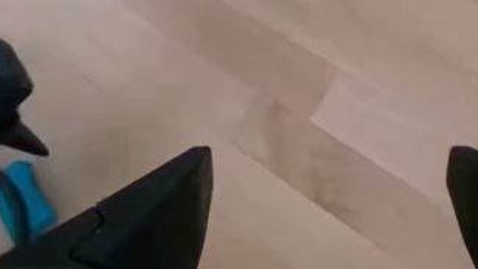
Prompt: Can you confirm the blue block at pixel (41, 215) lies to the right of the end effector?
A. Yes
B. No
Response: B

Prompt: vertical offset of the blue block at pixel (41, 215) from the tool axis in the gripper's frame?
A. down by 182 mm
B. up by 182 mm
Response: A

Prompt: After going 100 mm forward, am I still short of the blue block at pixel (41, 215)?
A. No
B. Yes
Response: B

